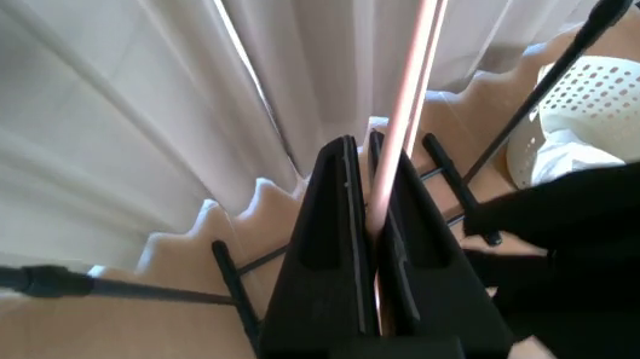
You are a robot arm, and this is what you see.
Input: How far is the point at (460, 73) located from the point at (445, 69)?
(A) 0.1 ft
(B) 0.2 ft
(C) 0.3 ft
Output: (B)
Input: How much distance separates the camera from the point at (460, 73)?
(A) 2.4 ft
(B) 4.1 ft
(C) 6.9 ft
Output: (B)
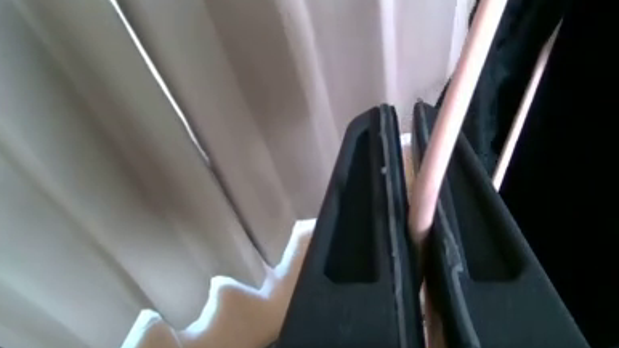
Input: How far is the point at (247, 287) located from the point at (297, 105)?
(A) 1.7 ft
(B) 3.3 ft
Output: (A)
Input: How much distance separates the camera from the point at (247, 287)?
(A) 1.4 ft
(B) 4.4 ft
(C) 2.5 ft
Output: (B)
